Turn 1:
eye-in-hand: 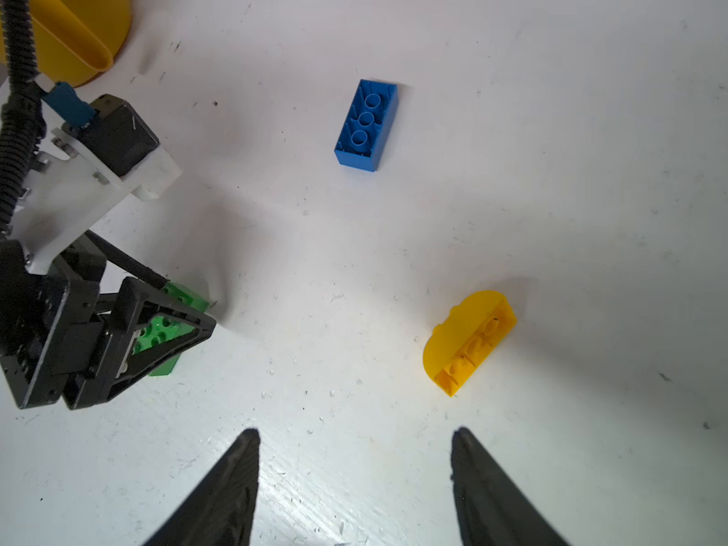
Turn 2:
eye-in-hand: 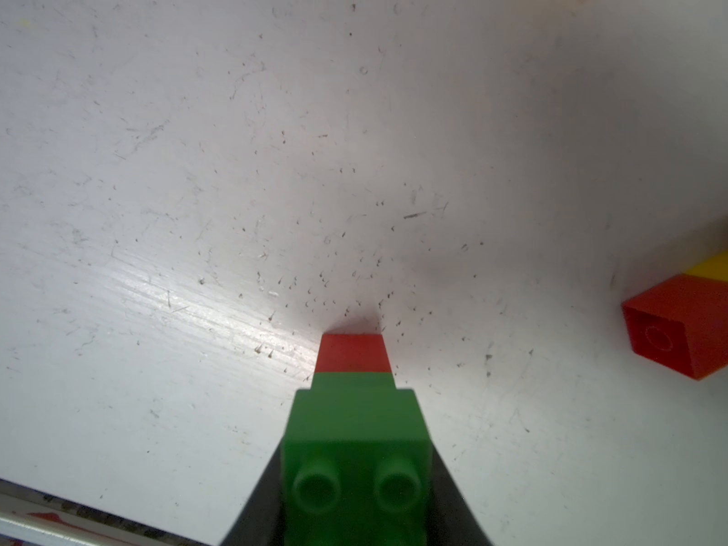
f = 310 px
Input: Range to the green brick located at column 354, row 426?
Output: 0.068 meters
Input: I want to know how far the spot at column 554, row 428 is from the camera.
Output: 0.190 meters
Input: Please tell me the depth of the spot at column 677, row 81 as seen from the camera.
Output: 0.162 meters
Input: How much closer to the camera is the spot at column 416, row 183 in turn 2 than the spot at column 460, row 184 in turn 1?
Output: 0.087 meters
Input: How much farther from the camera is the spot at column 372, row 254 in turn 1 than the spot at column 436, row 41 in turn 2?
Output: 0.098 meters
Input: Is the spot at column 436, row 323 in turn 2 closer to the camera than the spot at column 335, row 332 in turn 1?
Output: yes
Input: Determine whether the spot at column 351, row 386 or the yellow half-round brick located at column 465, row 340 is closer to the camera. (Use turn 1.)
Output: the yellow half-round brick located at column 465, row 340
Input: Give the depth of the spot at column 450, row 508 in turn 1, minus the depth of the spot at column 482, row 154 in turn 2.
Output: 0.041 meters
